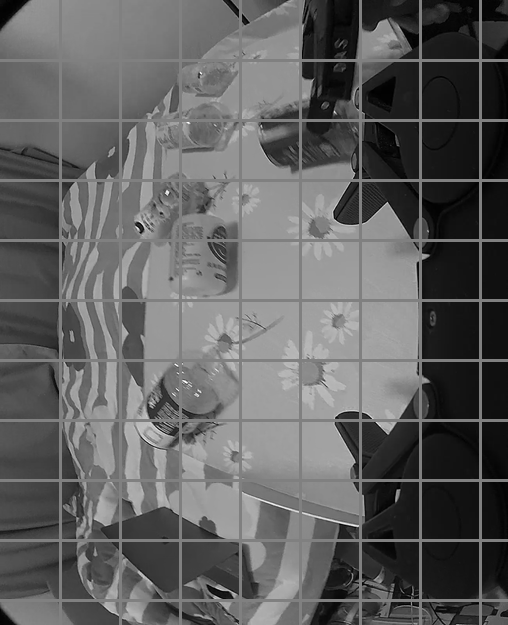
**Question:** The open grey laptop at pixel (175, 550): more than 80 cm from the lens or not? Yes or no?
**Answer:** no

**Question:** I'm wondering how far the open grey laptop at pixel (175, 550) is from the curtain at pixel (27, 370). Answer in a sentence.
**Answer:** In the real scene, the curtain at pixel (27, 370) and the open grey laptop at pixel (175, 550) are separated by 100.9 cm, point to point.

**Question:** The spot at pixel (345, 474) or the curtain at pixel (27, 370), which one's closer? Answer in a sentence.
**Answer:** Of the two, the curtain at pixel (27, 370) and the spot at pixel (345, 474), the one nearest the camera is the spot at pixel (345, 474).

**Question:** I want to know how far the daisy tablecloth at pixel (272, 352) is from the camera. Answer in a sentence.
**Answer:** The daisy tablecloth at pixel (272, 352) lies at roughly 27.5 cm from the camera.

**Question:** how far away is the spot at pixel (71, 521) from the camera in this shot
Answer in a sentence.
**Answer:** The spot at pixel (71, 521) appears at a camera distance of 96.3 cm.

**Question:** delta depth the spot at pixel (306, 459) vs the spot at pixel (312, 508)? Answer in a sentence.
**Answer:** Taking the spot at pixel (312, 508) as the reference, the spot at pixel (306, 459) is farther away by 3.7 cm.

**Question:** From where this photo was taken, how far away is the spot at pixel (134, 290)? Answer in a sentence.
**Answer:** Seen from the camera, the spot at pixel (134, 290) lies at a depth of 66.4 cm.

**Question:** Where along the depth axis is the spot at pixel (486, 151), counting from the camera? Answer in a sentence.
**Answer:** The spot at pixel (486, 151) is at a depth of 3.6 cm.

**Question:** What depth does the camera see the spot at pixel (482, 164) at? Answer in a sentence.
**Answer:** Seen from the camera, the spot at pixel (482, 164) lies at a depth of 3.7 cm.

